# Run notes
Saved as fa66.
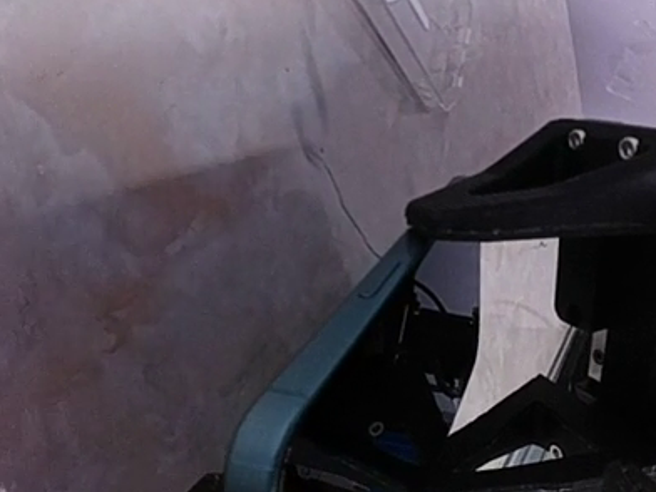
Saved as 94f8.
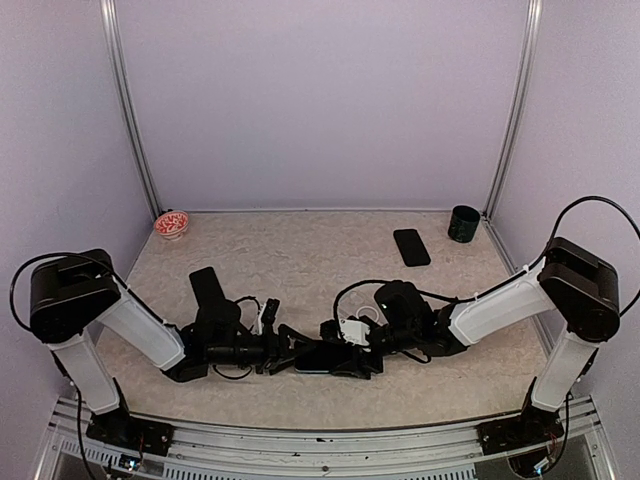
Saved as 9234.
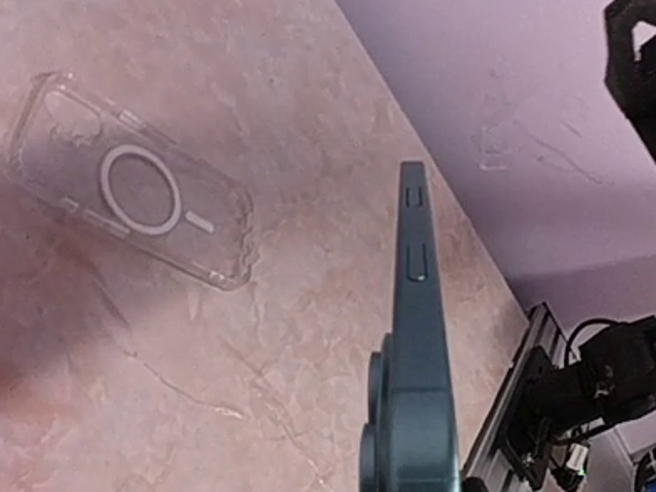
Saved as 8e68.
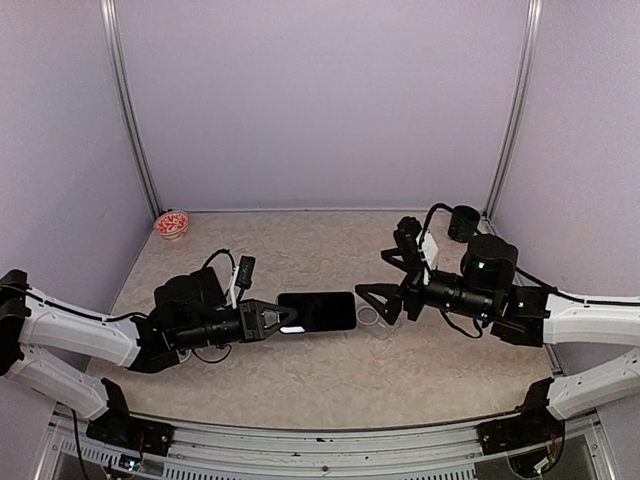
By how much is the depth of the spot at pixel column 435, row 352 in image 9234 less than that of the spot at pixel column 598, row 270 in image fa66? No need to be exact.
99 millimeters.
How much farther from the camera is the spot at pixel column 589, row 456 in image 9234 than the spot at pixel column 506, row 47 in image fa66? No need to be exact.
264 millimeters.
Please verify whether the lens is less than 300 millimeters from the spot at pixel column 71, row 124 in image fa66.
Yes.
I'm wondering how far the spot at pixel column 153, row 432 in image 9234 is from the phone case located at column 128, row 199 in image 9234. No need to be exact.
124 millimeters.
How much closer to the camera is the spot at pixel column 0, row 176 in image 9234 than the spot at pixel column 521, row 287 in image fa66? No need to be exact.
98 millimeters.
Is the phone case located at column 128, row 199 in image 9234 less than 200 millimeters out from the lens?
No.
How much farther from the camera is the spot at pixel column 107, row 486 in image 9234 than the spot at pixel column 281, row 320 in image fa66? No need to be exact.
65 millimeters.
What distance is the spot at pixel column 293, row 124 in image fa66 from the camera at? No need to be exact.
167 millimeters.
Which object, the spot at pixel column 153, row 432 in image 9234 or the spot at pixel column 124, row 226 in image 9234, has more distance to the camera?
The spot at pixel column 124, row 226 in image 9234.
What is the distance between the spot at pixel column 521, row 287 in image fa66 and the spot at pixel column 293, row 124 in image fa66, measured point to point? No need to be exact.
232 millimeters.
